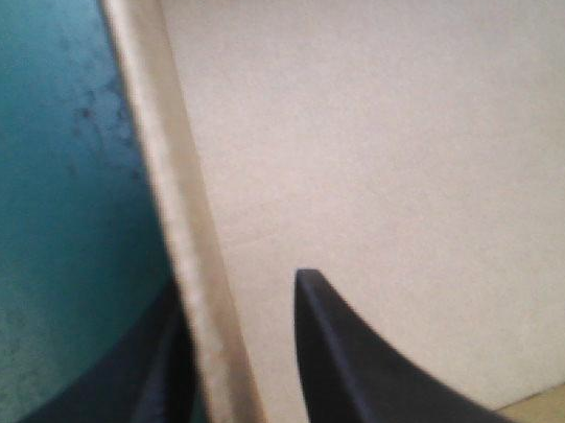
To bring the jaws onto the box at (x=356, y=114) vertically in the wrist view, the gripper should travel 3.1 cm up.
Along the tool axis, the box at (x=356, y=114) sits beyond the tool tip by 6.4 cm.
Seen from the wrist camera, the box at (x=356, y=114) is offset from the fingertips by 3.6 cm right.
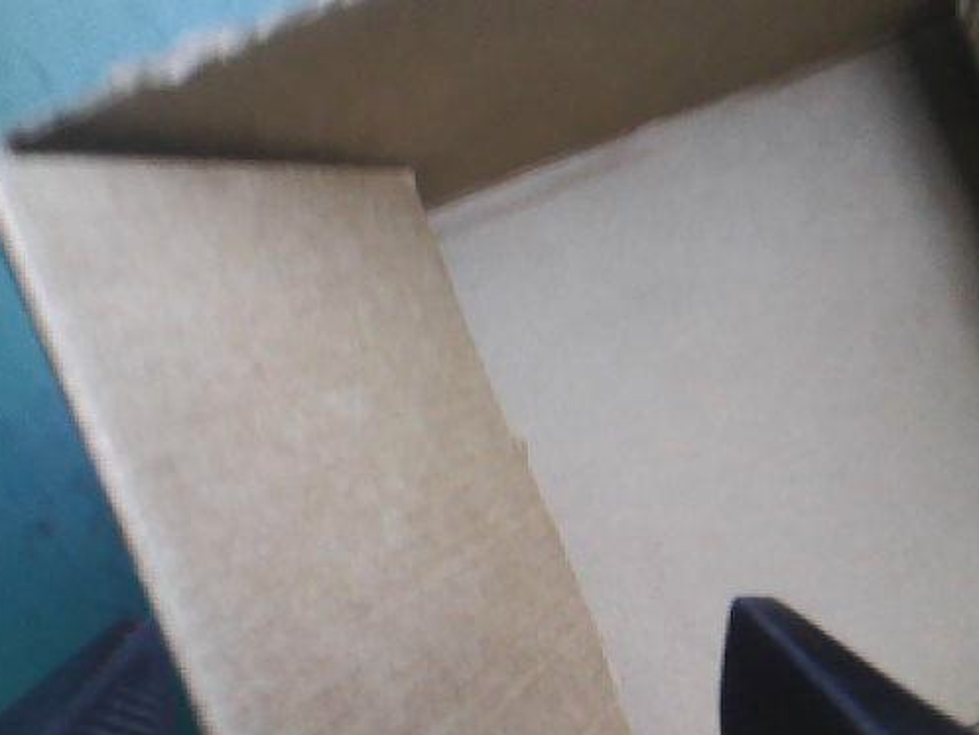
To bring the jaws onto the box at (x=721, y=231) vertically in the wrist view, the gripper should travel 3.0 cm up.
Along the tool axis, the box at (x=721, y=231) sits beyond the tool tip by 14.5 cm.
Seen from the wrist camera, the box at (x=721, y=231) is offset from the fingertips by 7.1 cm right.
